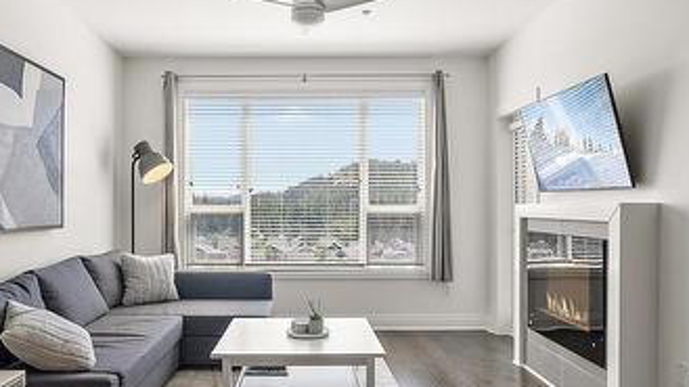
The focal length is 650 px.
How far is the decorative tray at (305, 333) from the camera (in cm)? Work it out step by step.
Edges: (287, 334), (329, 333)
Real span ≈ 24.2 cm
Span in the image = √((329 − 287)² + (334 − 333)²) = 42 px
Depth = focal length × real span / span in the image = 650 × 24.2 / 42 = 374.5 cm
